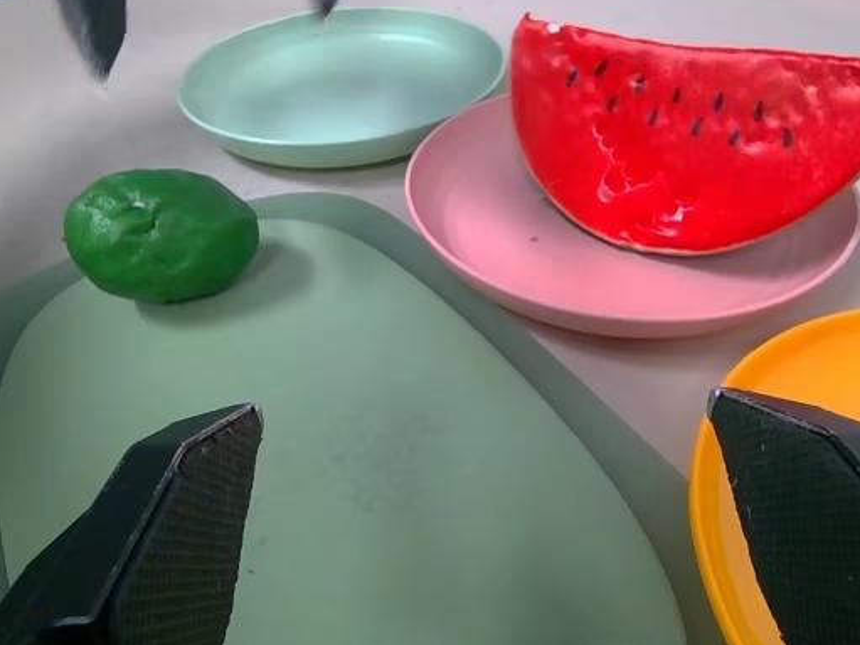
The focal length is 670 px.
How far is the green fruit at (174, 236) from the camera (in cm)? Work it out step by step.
Actual size ≈ 7.1 cm
Edges: (64, 236), (258, 236)
Apparent size = 258 − 64 = 194 px
Distance = focal length × actual size / apparent size = 670 × 7.1 / 194 = 24.5 cm
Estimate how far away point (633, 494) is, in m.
0.20
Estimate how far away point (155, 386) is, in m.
0.25
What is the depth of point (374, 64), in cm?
43.4
